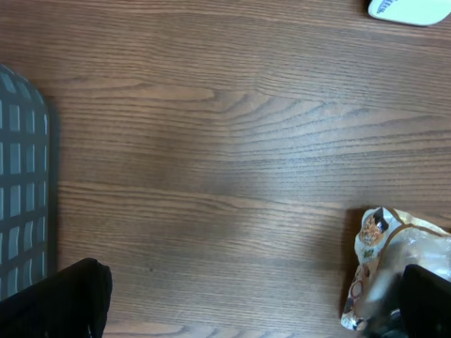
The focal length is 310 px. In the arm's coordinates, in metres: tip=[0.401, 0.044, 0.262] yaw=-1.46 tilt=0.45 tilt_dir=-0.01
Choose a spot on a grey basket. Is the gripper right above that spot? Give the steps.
Grey basket: pixel (1, 183)
Where the gripper would land: (238, 195)
Error right in the image ≈ -0.187 m
Error up in the image ≈ 0.020 m
Image right, in the arm's axes = (cos(yaw), sin(yaw)) = (cos(-1.46), sin(-1.46)) = (0.111, -0.994)
Image up, in the arm's axes = (-sin(yaw), cos(yaw)) = (0.994, 0.111)
Move = error right × image right + error up × image up = -0.187 × (0.111, -0.994) + 0.020 × (0.994, 0.111) = (-0.001, 0.188) m
Goal = tip + move = (0.401, 0.044) + (-0.001, 0.188) = (0.400, 0.232) m
Length of the move = √((-0.001)² + 0.188²) = 0.188 m
Lined up (within 0.02 m)? 0.188 ≥ 0.02, so no
